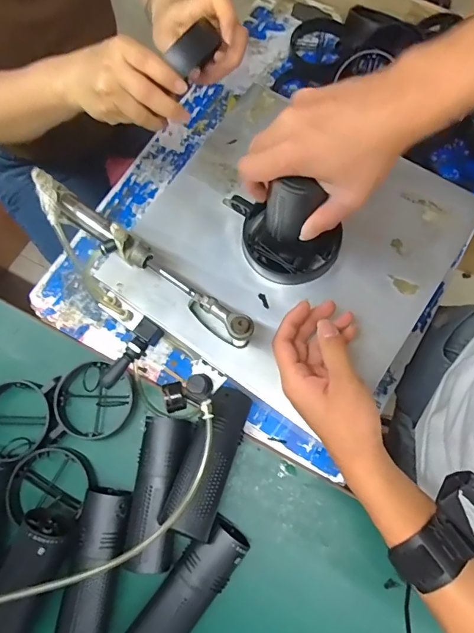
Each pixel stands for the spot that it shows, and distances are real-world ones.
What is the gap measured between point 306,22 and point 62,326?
65.9 cm

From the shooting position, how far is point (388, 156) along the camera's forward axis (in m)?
0.28

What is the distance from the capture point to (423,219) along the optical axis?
447 mm

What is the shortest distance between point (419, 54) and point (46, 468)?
579mm

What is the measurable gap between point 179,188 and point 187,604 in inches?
17.39

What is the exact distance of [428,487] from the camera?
1.359 feet

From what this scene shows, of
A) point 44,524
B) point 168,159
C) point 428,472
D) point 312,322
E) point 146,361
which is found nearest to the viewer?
point 312,322

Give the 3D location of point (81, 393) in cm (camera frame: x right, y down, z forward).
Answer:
(-20.3, 10.0, 55.0)

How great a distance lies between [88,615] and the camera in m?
0.47

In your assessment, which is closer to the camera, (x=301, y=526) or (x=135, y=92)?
(x=135, y=92)

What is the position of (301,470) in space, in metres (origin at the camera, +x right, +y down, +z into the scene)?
(0.079, 0.190, 0.519)

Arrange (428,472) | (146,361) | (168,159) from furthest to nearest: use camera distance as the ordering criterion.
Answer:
(168,159) > (146,361) > (428,472)

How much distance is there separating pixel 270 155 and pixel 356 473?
9.78 inches

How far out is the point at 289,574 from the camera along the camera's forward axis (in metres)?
0.49

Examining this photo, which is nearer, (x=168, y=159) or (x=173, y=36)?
(x=173, y=36)

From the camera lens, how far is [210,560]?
444 mm

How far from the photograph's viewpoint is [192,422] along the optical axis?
53.3 cm

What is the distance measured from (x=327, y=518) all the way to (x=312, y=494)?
0.03 m

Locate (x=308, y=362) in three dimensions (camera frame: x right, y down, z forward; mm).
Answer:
(66, 42, 386)

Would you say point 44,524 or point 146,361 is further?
point 146,361

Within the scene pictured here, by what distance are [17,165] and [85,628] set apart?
780 mm

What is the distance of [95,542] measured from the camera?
0.46 metres

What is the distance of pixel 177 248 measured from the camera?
0.45 meters
